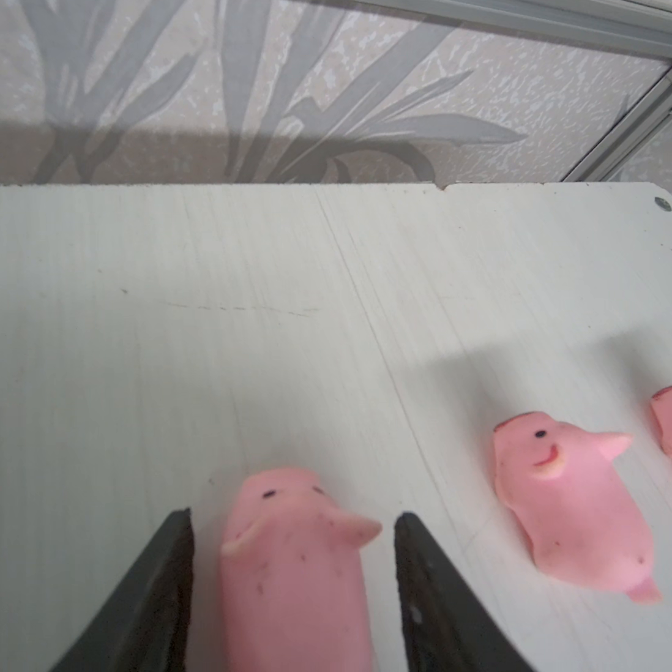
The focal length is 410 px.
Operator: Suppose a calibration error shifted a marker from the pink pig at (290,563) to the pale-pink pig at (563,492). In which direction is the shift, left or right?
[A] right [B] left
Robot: A
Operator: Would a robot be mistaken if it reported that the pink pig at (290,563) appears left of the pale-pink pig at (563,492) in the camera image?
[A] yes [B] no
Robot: B
